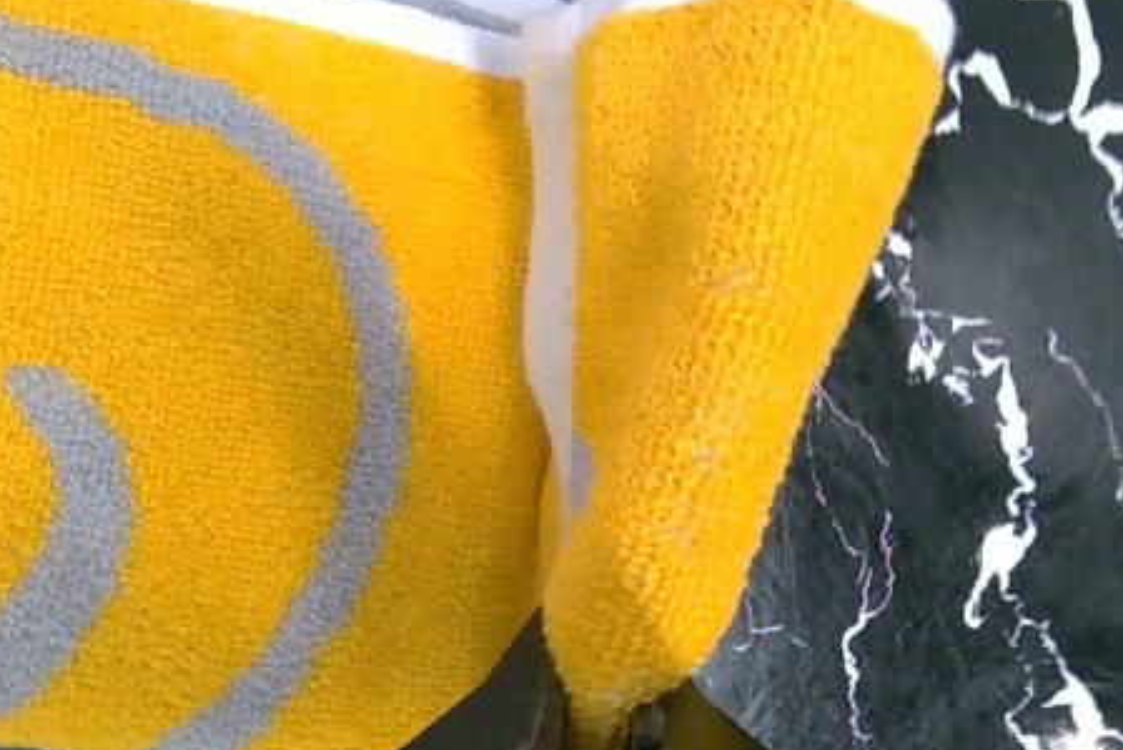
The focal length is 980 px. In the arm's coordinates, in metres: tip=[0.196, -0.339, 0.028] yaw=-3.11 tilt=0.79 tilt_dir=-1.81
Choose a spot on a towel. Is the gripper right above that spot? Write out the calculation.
Towel: at (314, 299)
Spot straight below the gripper: (586, 627)
Offset right in the image ≈ -0.041 m
Offset up in the image ≈ 0.050 m
Image right, in the arm's axes = (cos(yaw), sin(yaw)) = (cos(-3.11), sin(-3.11)) = (-1.000, -0.032)
Image up, in the arm's axes = (-sin(yaw), cos(yaw)) = (0.032, -1.000)
Move = offset right × image right + offset up × image up = -0.041 × (-1.000, -0.032) + 0.050 × (0.032, -1.000) = (0.043, -0.049) m
New position = tip + move = (0.196, -0.339) + (0.043, -0.049) = (0.239, -0.388) m
Length of the move = √(0.043² + (-0.049)²) = 0.065 m
Lined up (within 0.02 m)? 0.065 ≥ 0.02, so no
